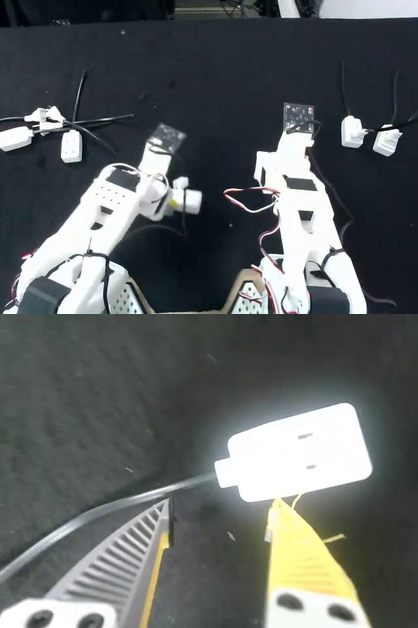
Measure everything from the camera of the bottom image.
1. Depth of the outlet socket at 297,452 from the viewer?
11.7 cm
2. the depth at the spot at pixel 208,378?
13.4 cm
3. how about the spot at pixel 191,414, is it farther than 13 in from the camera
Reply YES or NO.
NO
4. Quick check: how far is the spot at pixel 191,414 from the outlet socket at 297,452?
5.0 cm
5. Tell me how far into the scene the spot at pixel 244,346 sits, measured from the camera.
13.1 cm
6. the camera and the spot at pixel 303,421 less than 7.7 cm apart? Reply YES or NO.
NO
